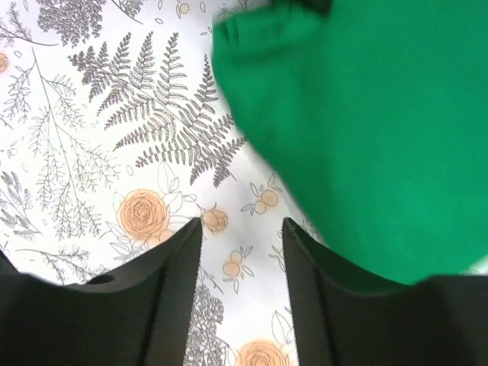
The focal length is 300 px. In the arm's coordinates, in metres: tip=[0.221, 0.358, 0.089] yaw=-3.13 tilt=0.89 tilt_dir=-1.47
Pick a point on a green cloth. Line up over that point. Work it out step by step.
Green cloth: pixel (361, 101)
Spot straight below the gripper: (253, 213)
Gap right in the image: about 0.074 m
Gap up in the image: about 0.076 m
Image right, in the arm's axes = (cos(yaw), sin(yaw)) = (cos(-3.13), sin(-3.13)) = (-1.000, -0.012)
Image up, in the arm's axes = (-sin(yaw), cos(yaw)) = (0.012, -1.000)
Move = gap right * image right + gap up * image up = 0.074 * (-1.000, -0.012) + 0.076 * (0.012, -1.000) = (-0.073, -0.077) m
Target = tip + move = (0.221, 0.358) + (-0.073, -0.077) = (0.148, 0.281) m
Distance to move = sqrt((-0.073)^2 + (-0.077)^2) = 0.106 m
Already lined up (within 0.02 m)? 0.106 >= 0.02, so no
